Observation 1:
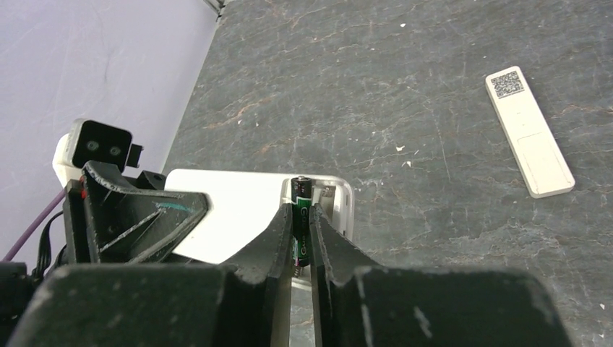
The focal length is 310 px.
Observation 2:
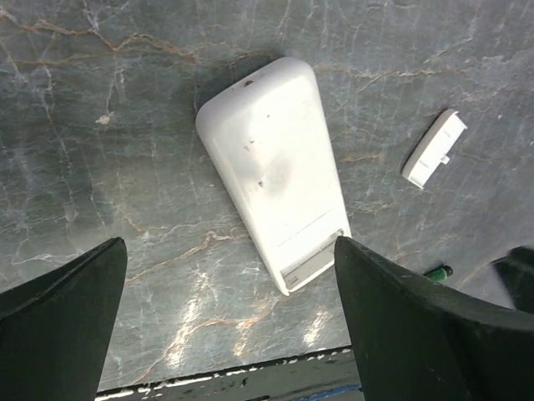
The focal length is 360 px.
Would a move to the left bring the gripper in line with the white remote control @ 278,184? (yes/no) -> No.
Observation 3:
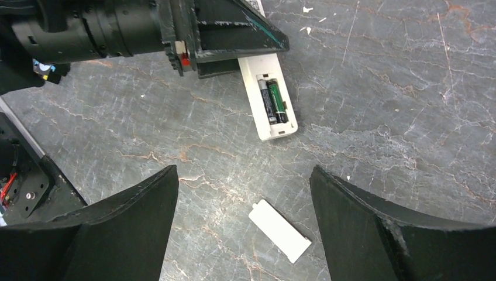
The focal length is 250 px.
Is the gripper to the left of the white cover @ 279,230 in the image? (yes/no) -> Yes.
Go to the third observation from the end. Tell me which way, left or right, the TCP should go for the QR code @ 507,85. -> right
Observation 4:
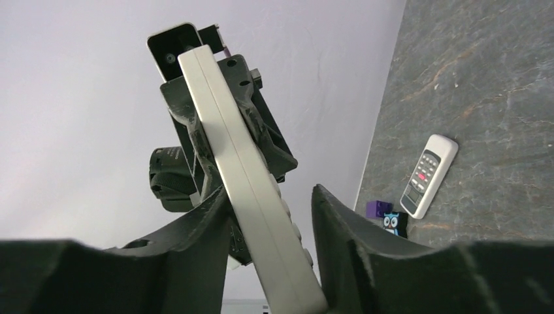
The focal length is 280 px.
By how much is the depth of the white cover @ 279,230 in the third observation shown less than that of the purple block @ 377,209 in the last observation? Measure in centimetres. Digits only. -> 29.0
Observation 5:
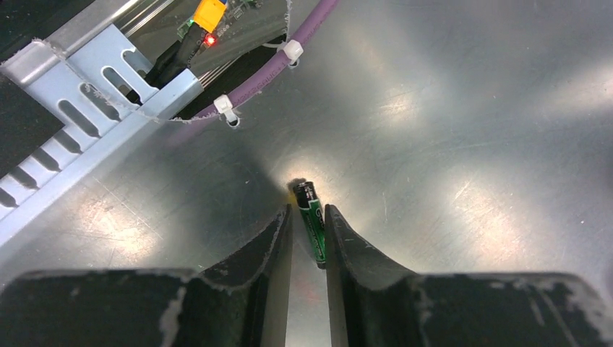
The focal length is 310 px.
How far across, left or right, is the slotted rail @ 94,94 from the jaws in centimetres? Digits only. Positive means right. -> -8.8
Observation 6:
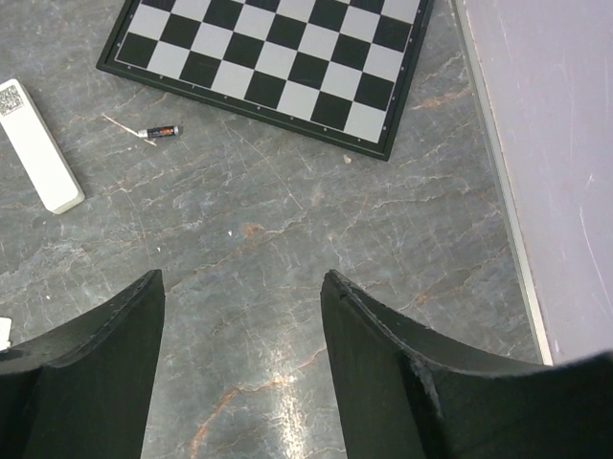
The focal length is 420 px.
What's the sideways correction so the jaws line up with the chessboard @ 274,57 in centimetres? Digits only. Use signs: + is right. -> 3.0
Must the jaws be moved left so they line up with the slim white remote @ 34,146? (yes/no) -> Yes.
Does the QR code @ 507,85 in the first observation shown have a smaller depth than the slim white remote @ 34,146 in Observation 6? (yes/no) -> Yes.
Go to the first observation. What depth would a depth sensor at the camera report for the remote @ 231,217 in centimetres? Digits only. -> 17.1
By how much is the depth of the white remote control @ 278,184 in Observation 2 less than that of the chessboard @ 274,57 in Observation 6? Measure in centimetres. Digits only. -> 26.4
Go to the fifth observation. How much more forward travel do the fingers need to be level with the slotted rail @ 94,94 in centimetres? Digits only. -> 2.7
